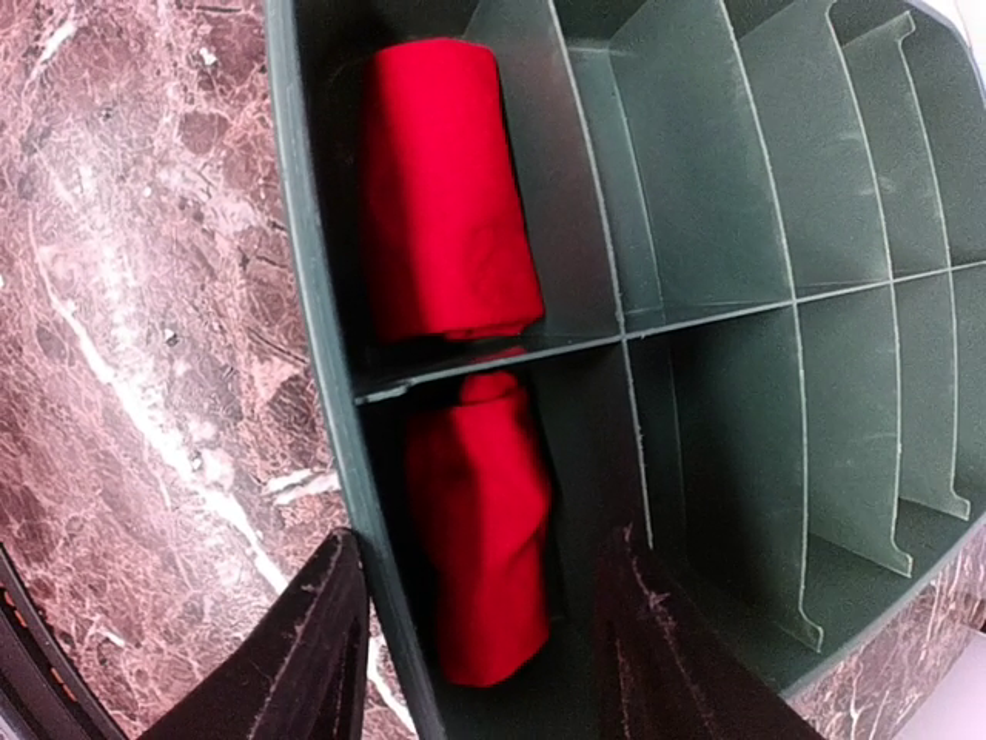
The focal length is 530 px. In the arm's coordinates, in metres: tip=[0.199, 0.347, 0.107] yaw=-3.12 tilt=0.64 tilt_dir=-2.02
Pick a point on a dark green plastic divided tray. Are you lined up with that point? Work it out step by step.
Dark green plastic divided tray: pixel (751, 176)
Where the gripper would land if lowered vertically: (409, 471)
Offset right in the picture ≈ 0.093 m
Offset up in the picture ≈ 0.084 m
Picture right, in the arm's axes = (cos(yaw), sin(yaw)) = (cos(-3.12), sin(-3.12)) = (-1.000, -0.022)
Picture up, in the arm's axes = (-sin(yaw), cos(yaw)) = (0.022, -1.000)
Move = offset right × picture right + offset up × picture up = 0.093 × (-1.000, -0.022) + 0.084 × (0.022, -1.000) = (-0.091, -0.086) m
Target = tip + move = (0.199, 0.347) + (-0.091, -0.086) = (0.108, 0.261) m
Length of the move = √((-0.091)² + (-0.086)²) = 0.125 m
Lined up (within 0.02 m)? 0.125 ≥ 0.02, so no
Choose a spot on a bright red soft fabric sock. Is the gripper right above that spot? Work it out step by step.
Bright red soft fabric sock: pixel (447, 253)
Where the gripper would land if lowered vertically: (409, 471)
Offset right in the picture ≈ 0.008 m
Offset up in the picture ≈ 0.057 m
Picture right, in the arm's axes = (cos(yaw), sin(yaw)) = (cos(-3.12), sin(-3.12)) = (-1.000, -0.022)
Picture up, in the arm's axes = (-sin(yaw), cos(yaw)) = (0.022, -1.000)
Move = offset right × picture right + offset up × picture up = 0.008 × (-1.000, -0.022) + 0.057 × (0.022, -1.000) = (-0.007, -0.057) m
Target = tip + move = (0.199, 0.347) + (-0.007, -0.057) = (0.192, 0.290) m
Length of the move = √((-0.007)² + (-0.057)²) = 0.057 m
Lined up (within 0.02 m)? 0.057 ≥ 0.02, so no
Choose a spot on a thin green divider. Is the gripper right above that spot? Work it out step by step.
Thin green divider: pixel (848, 330)
Where the gripper would land if lowered vertically: (409, 471)
Offset right in the picture ≈ 0.152 m
Offset up in the picture ≈ 0.041 m
Picture right, in the arm's axes = (cos(yaw), sin(yaw)) = (cos(-3.12), sin(-3.12)) = (-1.000, -0.022)
Picture up, in the arm's axes = (-sin(yaw), cos(yaw)) = (0.022, -1.000)
Move = offset right × picture right + offset up × picture up = 0.152 × (-1.000, -0.022) + 0.041 × (0.022, -1.000) = (-0.151, -0.044) m
Target = tip + move = (0.199, 0.347) + (-0.151, -0.044) = (0.048, 0.303) m
Length of the move = √((-0.151)² + (-0.044)²) = 0.157 m
Lined up (within 0.02 m)? 0.157 ≥ 0.02, so no
